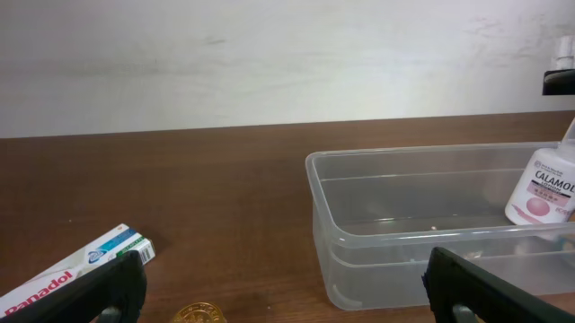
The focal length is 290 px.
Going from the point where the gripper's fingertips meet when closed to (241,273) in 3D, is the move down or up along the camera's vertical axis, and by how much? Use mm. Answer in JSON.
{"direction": "down", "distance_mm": 80}

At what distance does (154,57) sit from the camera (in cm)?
53.2

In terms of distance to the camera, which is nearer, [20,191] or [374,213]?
[374,213]

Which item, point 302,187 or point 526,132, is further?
point 526,132

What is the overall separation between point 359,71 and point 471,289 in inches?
22.74

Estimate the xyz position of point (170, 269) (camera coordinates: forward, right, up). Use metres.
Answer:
(0.301, -0.123, -0.111)

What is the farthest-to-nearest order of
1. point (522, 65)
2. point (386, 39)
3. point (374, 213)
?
point (522, 65), point (386, 39), point (374, 213)

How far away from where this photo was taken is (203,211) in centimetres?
38.0

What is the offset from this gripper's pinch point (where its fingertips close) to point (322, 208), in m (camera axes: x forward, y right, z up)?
(0.142, 0.029, -0.004)

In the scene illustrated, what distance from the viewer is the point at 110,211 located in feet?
1.25

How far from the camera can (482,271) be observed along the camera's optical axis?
0.07 m

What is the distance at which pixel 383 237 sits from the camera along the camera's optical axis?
20.6 centimetres

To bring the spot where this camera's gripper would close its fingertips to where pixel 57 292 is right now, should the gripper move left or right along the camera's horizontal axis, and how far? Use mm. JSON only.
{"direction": "left", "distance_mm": 52}

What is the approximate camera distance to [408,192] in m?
0.34

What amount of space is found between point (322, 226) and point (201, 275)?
0.473ft

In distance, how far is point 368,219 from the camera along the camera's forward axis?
0.36 m

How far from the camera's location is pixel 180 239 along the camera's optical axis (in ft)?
1.11

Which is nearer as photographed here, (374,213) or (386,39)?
(374,213)

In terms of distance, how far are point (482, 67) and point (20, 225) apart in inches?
33.51

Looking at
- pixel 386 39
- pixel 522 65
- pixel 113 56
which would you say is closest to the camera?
pixel 113 56

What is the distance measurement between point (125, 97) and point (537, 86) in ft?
2.97

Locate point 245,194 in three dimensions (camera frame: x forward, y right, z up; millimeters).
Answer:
(414, -61, -45)

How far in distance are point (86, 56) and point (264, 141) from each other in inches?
13.84

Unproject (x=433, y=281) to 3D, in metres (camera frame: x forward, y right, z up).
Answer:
(0.091, 0.046, -0.038)

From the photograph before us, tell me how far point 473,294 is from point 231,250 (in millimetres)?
281

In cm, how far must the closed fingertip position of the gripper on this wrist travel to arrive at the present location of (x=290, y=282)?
21.1

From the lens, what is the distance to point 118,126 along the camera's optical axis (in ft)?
1.92
